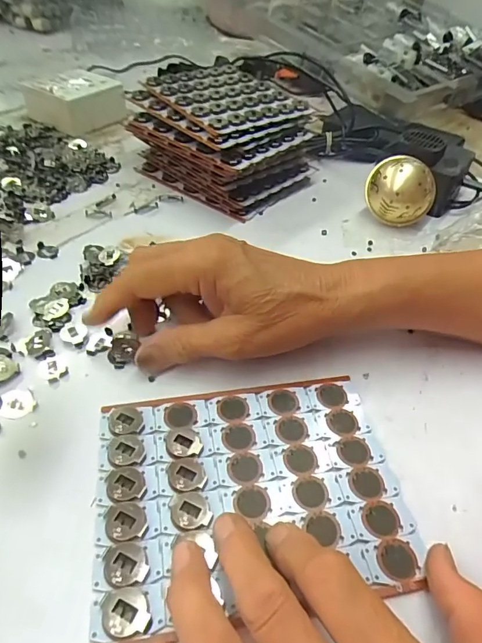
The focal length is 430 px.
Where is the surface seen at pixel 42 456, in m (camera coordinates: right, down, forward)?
(-0.104, 0.071, 0.227)

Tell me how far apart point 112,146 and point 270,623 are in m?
0.484

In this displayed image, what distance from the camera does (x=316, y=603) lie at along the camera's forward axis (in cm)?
14.8

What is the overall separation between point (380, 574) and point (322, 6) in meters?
0.784

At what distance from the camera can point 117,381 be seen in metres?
0.264

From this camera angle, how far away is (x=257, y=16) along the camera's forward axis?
1.937 ft

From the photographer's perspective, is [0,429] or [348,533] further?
[0,429]

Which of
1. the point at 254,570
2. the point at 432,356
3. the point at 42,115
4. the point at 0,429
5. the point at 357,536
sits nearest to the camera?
the point at 254,570

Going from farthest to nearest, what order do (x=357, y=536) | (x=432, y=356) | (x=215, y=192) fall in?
1. (x=215, y=192)
2. (x=432, y=356)
3. (x=357, y=536)

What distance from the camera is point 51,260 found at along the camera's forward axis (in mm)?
342

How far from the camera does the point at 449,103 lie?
565 mm

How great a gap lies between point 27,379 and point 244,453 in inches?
5.43

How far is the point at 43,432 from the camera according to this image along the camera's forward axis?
9.32 inches

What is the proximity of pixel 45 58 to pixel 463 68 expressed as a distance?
2.096 feet

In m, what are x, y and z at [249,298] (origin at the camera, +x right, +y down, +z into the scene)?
(0.005, -0.013, 0.238)

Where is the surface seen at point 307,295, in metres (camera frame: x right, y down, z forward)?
(0.037, -0.015, 0.241)

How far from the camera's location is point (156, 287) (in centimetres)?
24.8

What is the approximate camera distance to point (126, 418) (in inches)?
9.40

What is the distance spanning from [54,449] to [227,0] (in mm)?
666

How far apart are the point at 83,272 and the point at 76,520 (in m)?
0.184

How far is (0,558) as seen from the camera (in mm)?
192

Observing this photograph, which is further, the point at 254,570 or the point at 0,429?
the point at 0,429

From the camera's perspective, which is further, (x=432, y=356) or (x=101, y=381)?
(x=432, y=356)
